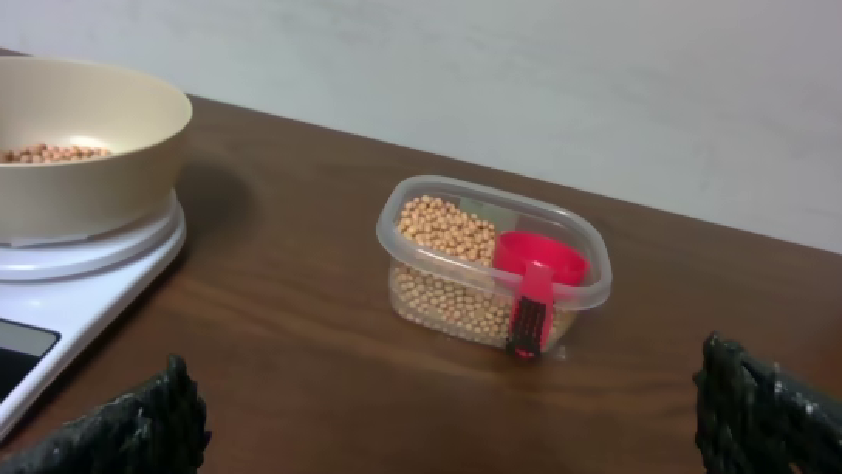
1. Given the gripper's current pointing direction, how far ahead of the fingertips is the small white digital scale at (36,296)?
Approximately 16.1 centimeters.
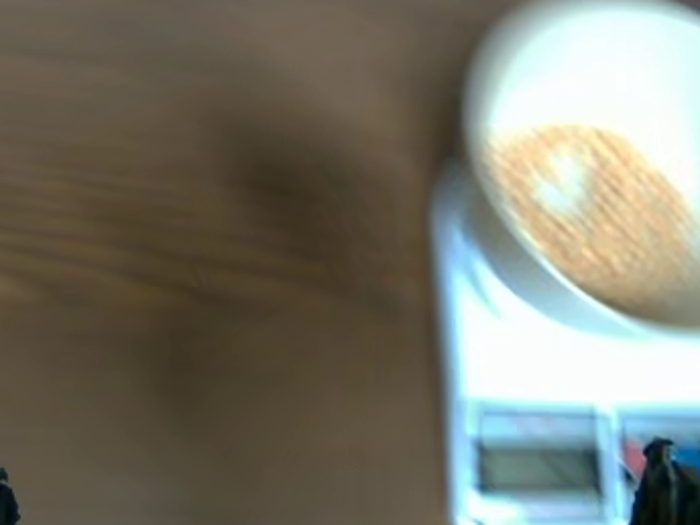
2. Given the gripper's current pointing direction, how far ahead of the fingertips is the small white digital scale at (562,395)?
Approximately 18.7 centimeters.
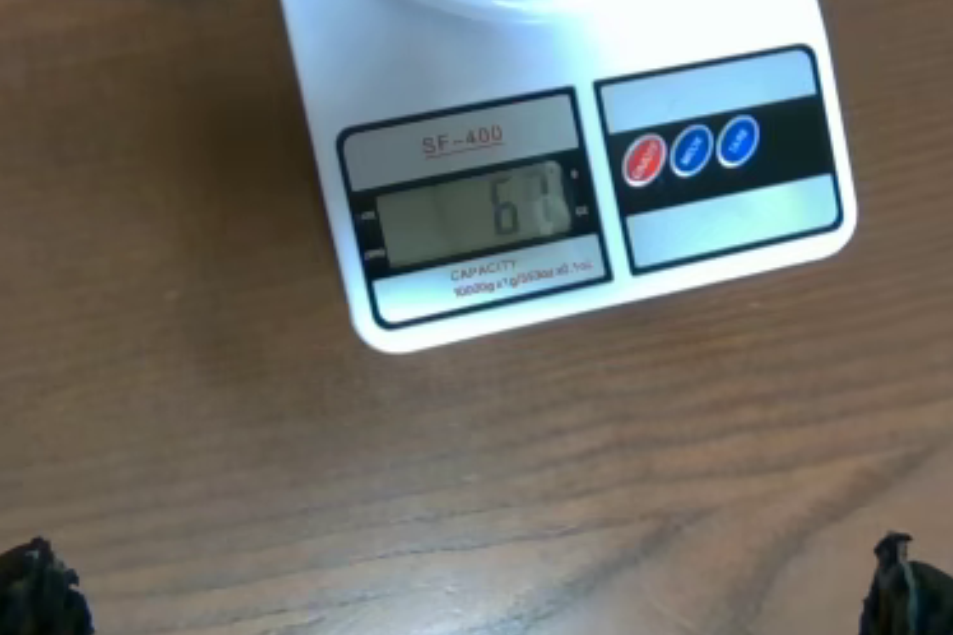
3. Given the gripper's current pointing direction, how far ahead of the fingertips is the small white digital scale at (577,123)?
Approximately 15.9 centimeters.
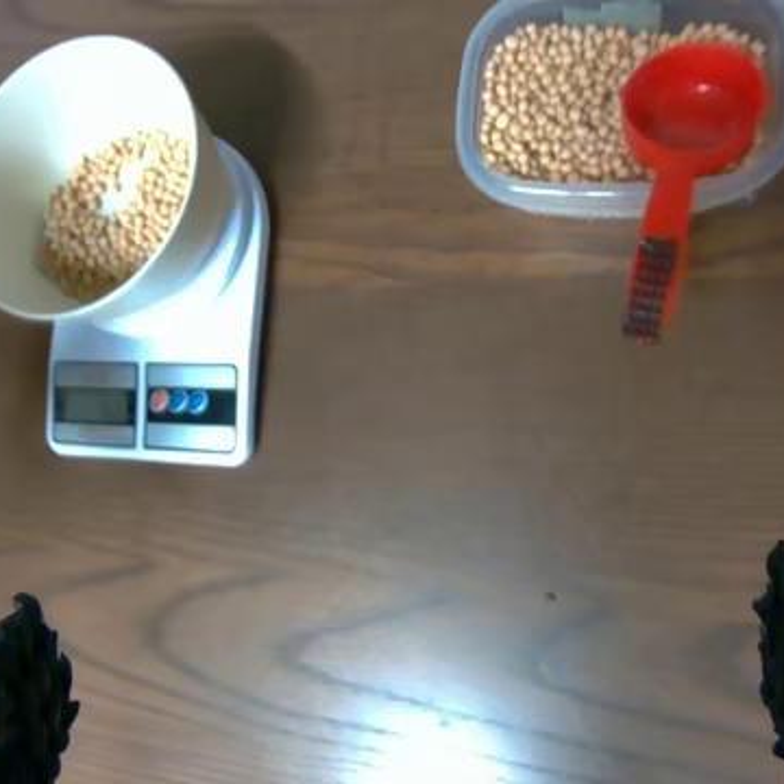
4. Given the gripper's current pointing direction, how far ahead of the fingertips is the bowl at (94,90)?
Approximately 39.2 centimeters.
